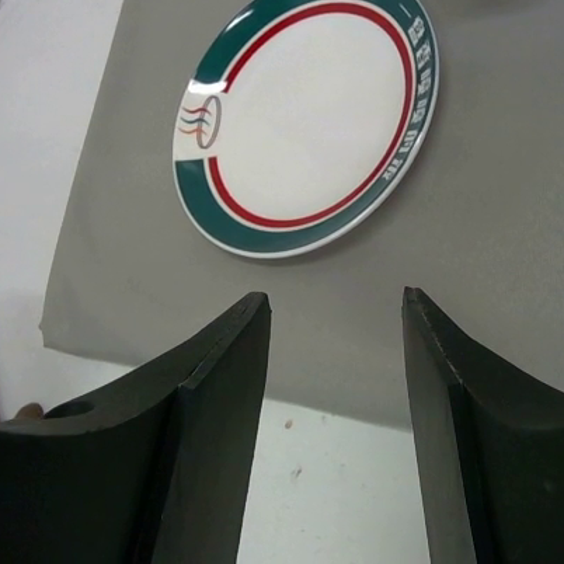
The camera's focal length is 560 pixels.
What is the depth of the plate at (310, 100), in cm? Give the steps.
True span ≈ 19.8 cm
Opposite edges: (193, 224), (417, 0)
Span in the image = √((417 − 193)² + (224 − 0)²) = 317 px
Depth = focal length × true span ÷ span in the image = 560 × 19.8 ÷ 317 = 35.0 cm
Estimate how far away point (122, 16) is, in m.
0.521
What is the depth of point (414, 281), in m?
0.298
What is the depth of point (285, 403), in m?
0.326
